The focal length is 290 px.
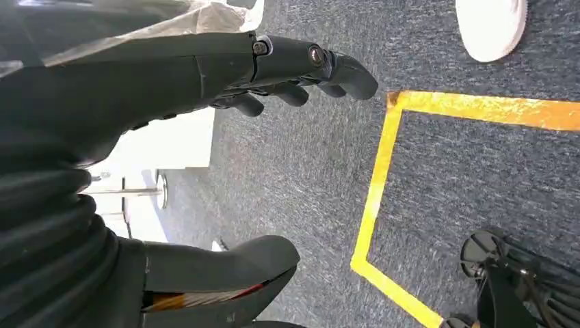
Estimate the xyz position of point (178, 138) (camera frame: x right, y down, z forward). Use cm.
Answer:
(-73.7, -17.2, 184.2)

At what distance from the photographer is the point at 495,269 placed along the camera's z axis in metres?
0.499

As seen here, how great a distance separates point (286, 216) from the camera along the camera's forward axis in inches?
47.92

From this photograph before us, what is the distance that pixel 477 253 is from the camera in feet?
1.930

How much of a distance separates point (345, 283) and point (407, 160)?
17.48 inches

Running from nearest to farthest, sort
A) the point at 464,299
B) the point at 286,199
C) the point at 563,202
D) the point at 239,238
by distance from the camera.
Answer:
the point at 563,202, the point at 464,299, the point at 286,199, the point at 239,238

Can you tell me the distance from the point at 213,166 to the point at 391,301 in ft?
4.574

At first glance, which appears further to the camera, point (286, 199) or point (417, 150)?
point (286, 199)

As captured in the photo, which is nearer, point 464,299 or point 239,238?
point 464,299

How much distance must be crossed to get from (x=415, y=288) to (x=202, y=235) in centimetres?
157.4

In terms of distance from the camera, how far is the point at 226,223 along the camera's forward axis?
1687 millimetres

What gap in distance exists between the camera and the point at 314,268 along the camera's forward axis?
3.466 feet

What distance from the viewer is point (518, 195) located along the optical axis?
553 millimetres

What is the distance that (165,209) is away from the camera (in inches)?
109.14

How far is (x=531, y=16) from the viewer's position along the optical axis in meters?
0.550

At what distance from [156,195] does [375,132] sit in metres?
2.790

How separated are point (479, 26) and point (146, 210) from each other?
3.503 meters

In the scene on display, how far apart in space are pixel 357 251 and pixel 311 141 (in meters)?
0.430

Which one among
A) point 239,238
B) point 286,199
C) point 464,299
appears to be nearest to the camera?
point 464,299

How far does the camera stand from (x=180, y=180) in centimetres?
245.0

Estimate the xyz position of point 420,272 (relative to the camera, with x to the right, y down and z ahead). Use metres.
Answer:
(0.307, 0.264, 0.715)

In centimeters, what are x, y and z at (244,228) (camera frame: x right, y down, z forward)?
(-26.1, 32.4, 150.9)

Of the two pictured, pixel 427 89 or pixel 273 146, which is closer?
pixel 427 89
